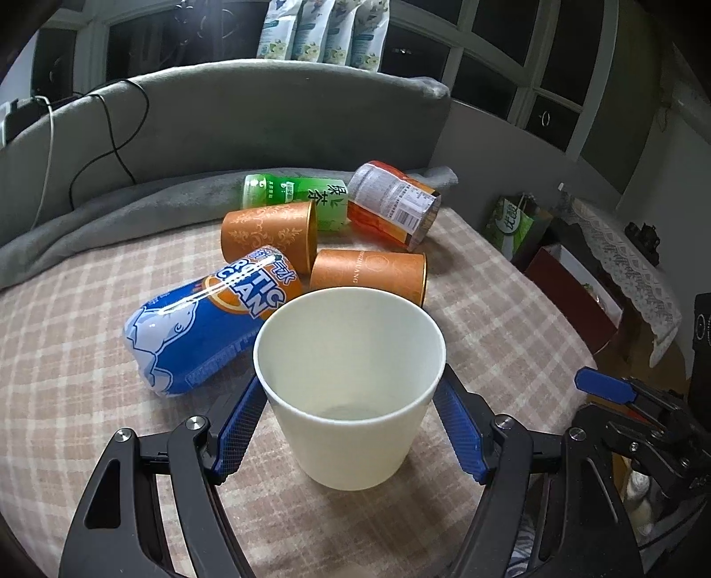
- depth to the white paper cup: 15.1 cm.
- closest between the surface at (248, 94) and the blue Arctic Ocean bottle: The blue Arctic Ocean bottle.
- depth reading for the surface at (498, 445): 6.5 cm.
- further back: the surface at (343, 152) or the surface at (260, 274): The surface at (343, 152).
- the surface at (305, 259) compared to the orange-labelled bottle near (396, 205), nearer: The surface at (305, 259).
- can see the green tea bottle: Yes.
